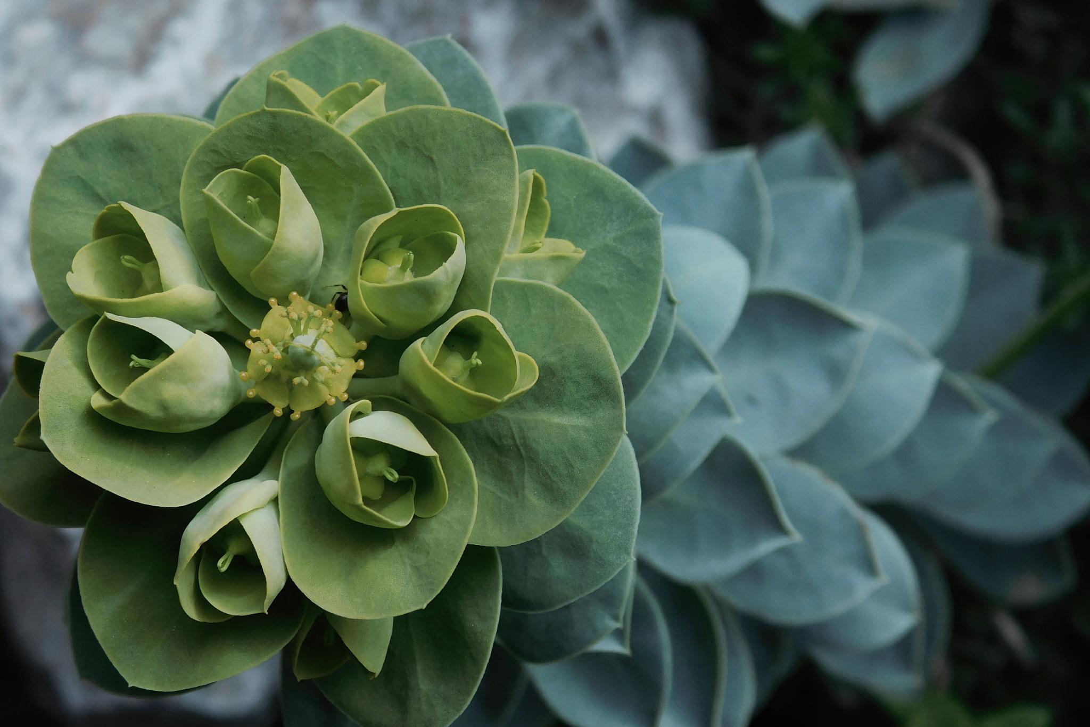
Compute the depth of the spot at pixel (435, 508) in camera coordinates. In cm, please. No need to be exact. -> around 8 cm
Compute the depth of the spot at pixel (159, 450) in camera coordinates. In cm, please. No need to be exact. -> around 8 cm
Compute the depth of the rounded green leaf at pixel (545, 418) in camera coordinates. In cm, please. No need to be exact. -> around 8 cm
